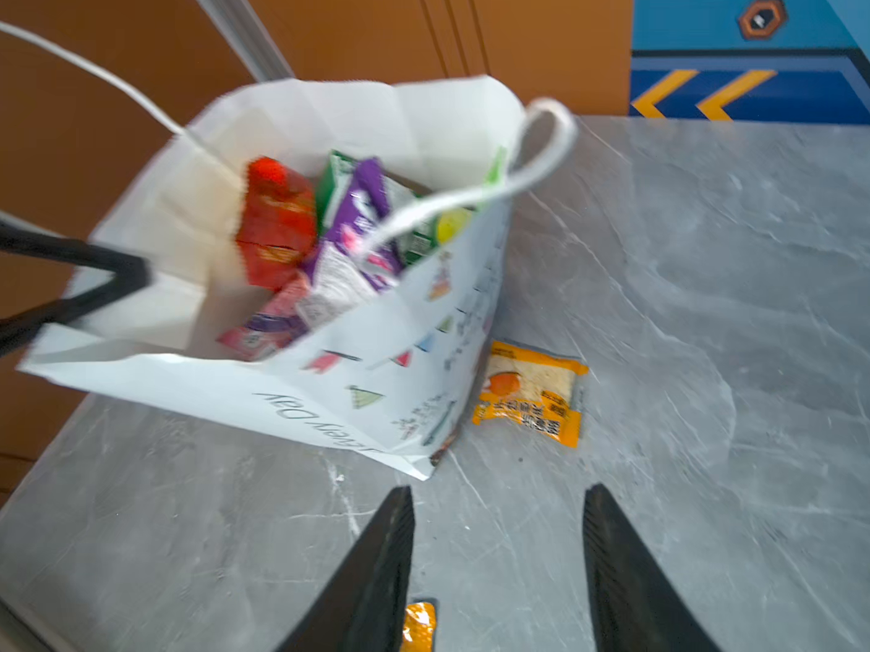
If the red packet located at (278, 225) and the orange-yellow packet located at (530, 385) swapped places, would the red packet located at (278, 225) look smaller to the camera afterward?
yes
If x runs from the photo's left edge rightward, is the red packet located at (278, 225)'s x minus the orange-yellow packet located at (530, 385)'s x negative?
yes
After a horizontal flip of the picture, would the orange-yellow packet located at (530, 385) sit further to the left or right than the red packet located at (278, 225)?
left
